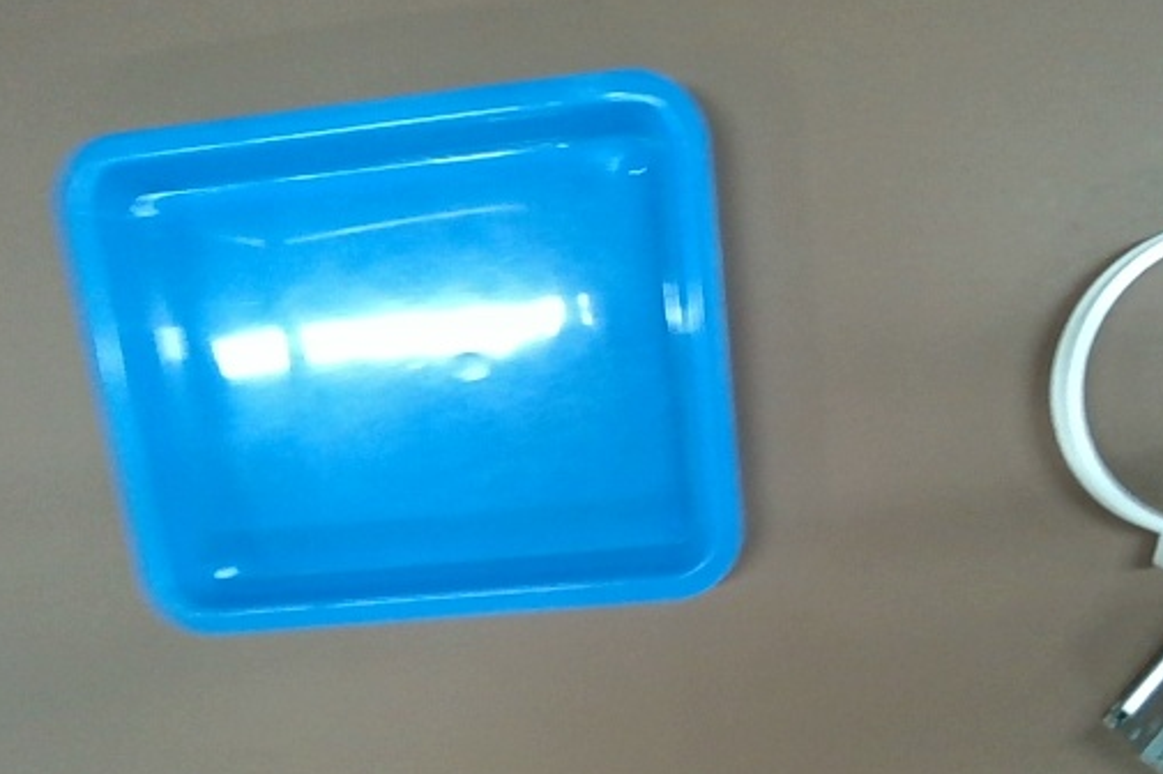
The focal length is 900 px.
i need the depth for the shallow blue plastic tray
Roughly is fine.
approximately 48 cm
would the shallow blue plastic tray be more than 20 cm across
yes
